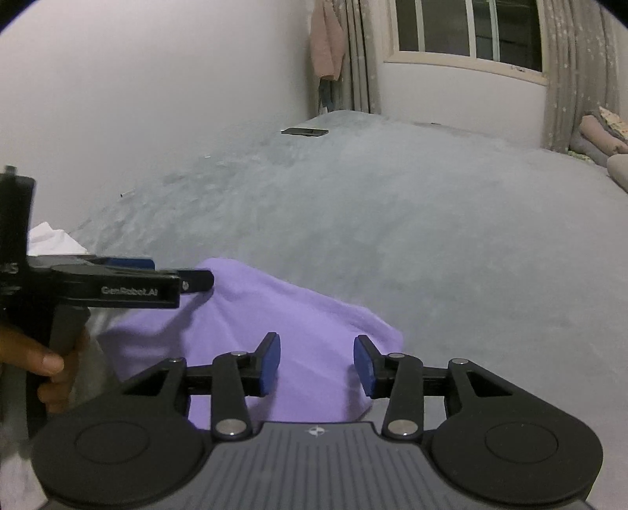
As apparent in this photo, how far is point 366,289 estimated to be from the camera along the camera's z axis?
273mm

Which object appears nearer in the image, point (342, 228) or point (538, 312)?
point (538, 312)

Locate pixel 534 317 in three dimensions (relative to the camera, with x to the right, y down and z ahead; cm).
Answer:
(21.0, 4.3, 21.9)

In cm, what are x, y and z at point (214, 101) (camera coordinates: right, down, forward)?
(-56.9, -97.5, 138.8)

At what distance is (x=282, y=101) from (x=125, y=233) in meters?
1.955

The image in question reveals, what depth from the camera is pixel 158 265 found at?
13.09 inches

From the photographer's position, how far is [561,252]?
298mm

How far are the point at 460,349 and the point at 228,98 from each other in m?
1.793

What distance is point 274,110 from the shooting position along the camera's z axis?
1886 mm

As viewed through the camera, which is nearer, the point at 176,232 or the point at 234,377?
the point at 234,377

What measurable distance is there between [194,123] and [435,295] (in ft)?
5.048

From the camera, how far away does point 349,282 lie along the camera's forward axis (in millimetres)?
284

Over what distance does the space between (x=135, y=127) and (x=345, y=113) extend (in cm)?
103.4

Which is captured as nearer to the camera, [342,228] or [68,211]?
[342,228]

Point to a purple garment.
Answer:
(283, 334)

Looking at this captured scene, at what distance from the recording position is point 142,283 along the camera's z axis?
0.490 ft

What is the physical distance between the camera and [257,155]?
729mm

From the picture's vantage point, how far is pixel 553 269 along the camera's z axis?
270 millimetres
